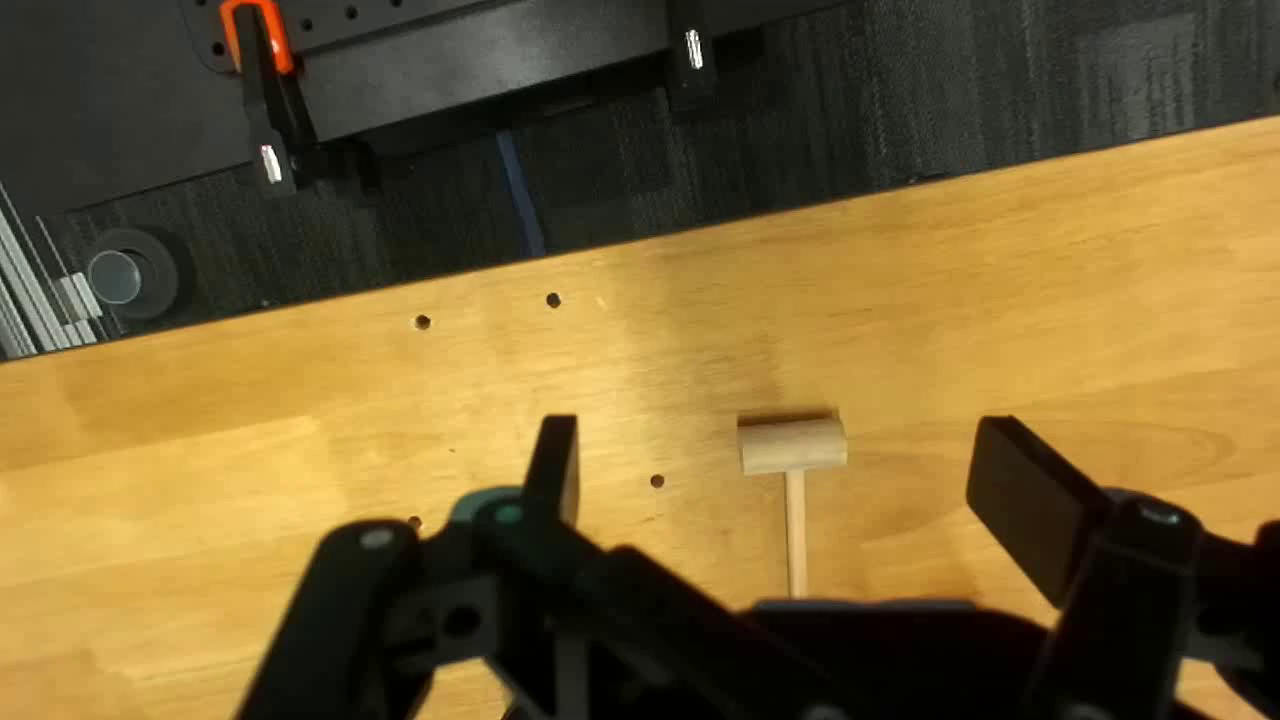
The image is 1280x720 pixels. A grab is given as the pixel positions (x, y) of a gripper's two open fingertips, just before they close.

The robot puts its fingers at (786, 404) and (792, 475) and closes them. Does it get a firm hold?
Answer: Yes

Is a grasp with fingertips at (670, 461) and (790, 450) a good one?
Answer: No

